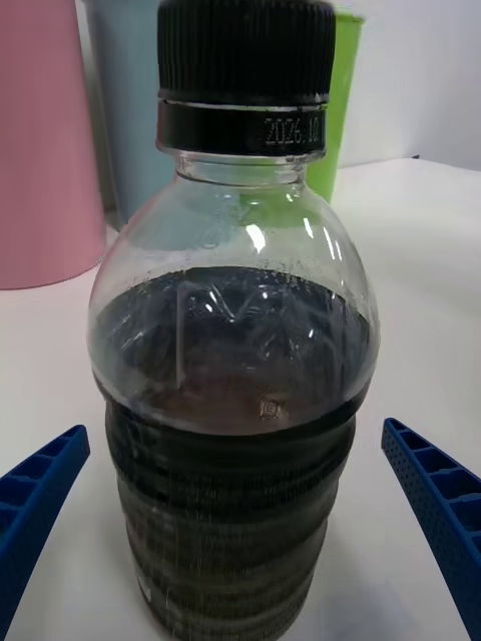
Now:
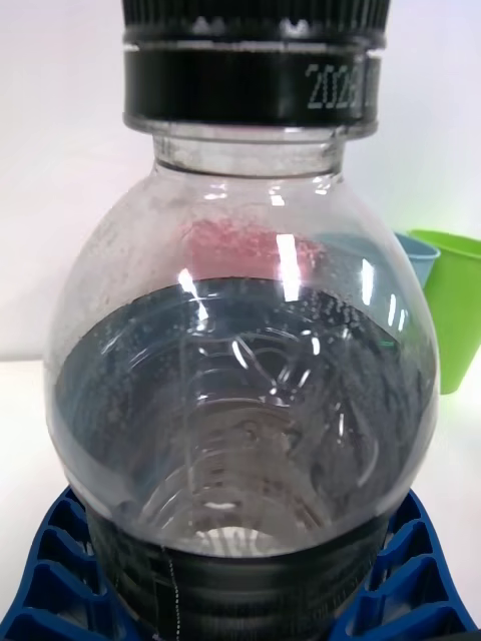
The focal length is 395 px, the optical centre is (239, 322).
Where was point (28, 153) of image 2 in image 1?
out of view
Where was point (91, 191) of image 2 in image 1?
out of view
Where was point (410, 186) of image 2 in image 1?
out of view
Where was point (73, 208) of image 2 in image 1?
out of view
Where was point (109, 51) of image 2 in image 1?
out of view
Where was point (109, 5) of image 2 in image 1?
out of view
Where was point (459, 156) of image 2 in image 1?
out of view
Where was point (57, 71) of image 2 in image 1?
out of view
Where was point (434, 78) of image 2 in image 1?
out of view
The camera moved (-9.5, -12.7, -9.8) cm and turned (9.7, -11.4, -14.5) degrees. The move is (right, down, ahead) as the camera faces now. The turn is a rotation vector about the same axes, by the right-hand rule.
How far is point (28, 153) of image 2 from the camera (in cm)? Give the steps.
Match in image 1: out of view, so can't triangulate
Estimated depth ≈ 43.2 cm
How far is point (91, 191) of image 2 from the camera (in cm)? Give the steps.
Match in image 1: out of view, so can't triangulate
Estimated depth ≈ 46.9 cm
